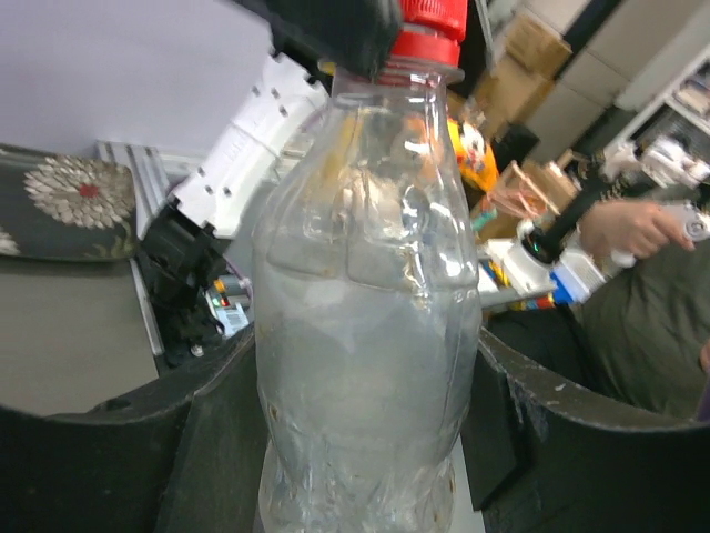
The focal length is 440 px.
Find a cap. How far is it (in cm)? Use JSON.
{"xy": [439, 16], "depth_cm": 8.1}
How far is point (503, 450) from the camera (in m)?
0.083
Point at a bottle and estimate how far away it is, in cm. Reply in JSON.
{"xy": [368, 304], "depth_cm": 8.5}
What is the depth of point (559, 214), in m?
0.940
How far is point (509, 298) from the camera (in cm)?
96.1
